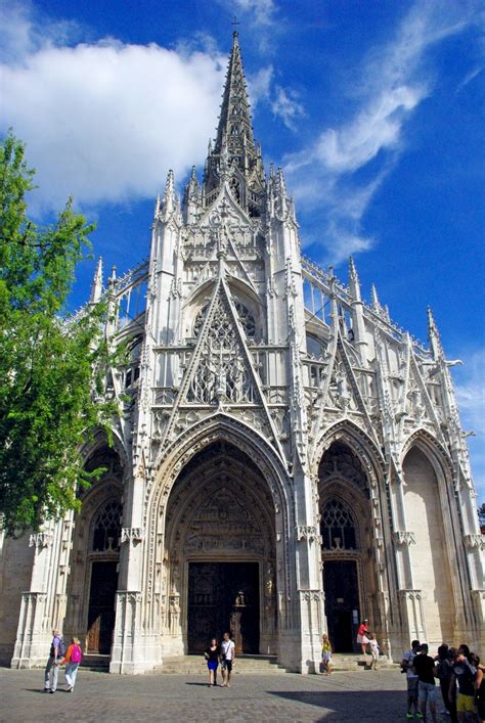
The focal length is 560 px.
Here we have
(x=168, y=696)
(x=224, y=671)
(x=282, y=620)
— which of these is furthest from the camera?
(x=282, y=620)

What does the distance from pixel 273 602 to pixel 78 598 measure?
7.11 meters

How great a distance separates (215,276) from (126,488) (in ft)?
38.6

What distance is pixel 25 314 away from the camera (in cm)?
1236

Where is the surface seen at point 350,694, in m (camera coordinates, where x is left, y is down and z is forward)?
(-2.34, 7.22, 12.09)

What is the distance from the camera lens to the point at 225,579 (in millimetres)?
20969

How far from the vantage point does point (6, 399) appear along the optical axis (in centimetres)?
1208

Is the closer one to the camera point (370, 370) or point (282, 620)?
point (282, 620)

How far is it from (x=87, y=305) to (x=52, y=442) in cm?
1431

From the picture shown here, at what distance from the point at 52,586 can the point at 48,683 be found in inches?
267

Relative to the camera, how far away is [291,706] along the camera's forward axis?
10539mm

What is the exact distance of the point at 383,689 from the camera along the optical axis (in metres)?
13.0

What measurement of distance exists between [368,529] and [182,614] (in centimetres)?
744

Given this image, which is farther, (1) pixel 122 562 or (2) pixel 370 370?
(2) pixel 370 370

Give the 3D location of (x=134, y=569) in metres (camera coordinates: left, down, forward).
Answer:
(3.36, 6.46, 17.38)

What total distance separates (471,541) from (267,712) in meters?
12.7

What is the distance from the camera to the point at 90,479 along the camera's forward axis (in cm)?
2142

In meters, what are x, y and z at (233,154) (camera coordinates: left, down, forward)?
(0.60, -14.22, 38.44)

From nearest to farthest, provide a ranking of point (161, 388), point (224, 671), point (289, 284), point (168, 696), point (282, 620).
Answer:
point (168, 696), point (224, 671), point (282, 620), point (161, 388), point (289, 284)

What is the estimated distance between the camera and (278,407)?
1997 cm

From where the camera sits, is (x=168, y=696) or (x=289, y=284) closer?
(x=168, y=696)

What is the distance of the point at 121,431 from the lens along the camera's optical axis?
65.5ft

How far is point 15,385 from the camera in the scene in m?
12.2
